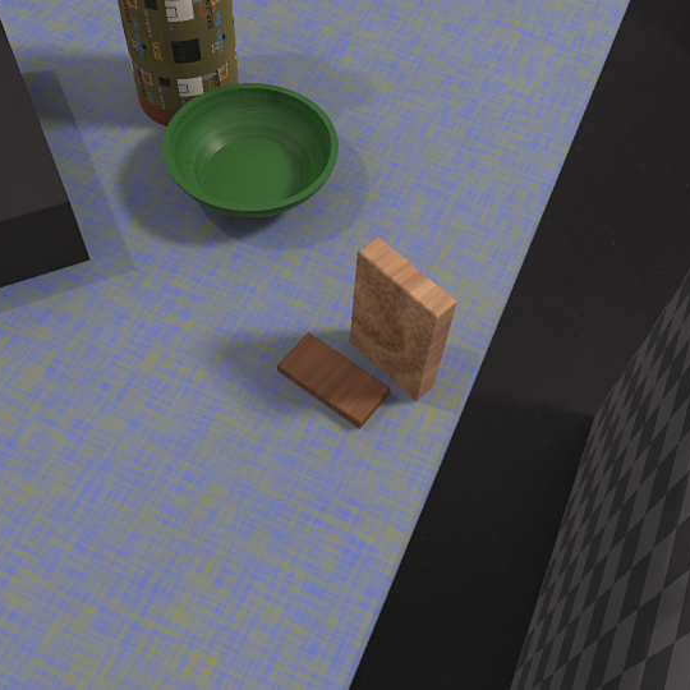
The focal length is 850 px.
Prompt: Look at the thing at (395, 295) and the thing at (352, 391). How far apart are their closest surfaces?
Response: 7 mm

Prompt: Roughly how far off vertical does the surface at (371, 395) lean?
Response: 89 deg

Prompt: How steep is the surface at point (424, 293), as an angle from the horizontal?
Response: 0 deg

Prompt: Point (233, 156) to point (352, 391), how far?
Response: 177 mm

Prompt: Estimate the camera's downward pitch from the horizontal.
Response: 59 deg

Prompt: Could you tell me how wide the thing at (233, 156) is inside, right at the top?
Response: 92 mm

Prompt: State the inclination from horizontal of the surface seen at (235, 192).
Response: 0 deg

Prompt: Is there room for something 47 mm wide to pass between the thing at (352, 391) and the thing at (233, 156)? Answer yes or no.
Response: yes

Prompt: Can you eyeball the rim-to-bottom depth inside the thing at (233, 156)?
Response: 25 mm

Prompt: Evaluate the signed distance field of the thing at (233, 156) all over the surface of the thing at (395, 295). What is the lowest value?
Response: 75 mm

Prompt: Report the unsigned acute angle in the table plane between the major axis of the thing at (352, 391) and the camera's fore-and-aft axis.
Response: 56 deg

